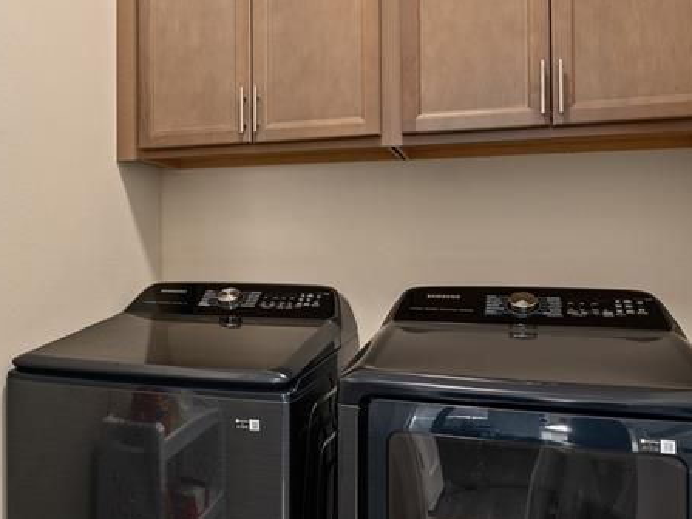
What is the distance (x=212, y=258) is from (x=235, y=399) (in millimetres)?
965

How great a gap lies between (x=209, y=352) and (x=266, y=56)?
86cm

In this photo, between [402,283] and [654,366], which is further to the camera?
[402,283]

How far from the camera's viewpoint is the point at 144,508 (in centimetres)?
153

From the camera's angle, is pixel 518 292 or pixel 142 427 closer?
pixel 142 427

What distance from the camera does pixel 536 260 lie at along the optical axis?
223 cm

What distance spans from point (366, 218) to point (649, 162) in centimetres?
80

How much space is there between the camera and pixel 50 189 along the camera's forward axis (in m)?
1.77

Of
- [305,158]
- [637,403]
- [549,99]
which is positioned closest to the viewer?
[637,403]

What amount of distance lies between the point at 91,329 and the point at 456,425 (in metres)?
1.00

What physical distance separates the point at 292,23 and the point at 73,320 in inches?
40.0

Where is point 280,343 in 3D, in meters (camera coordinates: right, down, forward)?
(-0.17, 0.21, 1.79)

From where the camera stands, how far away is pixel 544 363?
156 centimetres

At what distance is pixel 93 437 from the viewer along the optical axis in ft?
5.10

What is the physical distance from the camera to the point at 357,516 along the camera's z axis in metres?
1.45

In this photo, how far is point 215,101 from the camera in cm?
205

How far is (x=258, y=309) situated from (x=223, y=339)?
313 millimetres

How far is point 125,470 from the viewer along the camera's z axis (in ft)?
5.05

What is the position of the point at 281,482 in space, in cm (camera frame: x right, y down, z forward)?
(-14, 46, 150)

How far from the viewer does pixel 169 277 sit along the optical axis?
8.04 feet

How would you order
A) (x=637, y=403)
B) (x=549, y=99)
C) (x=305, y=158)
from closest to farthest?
(x=637, y=403), (x=549, y=99), (x=305, y=158)

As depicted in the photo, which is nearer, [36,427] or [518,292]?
[36,427]

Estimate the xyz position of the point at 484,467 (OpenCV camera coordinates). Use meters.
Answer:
(0.25, 0.39, 1.42)
